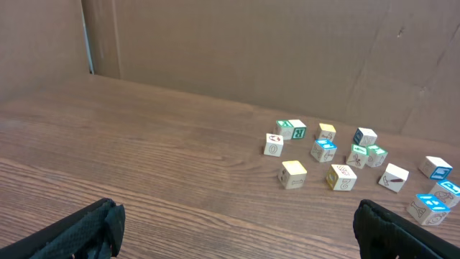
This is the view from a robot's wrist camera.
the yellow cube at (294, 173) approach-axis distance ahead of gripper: 0.213 metres
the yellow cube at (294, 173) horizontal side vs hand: right
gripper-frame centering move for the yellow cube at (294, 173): 0.095 metres right and 0.138 metres down
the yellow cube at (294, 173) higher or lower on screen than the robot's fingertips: higher
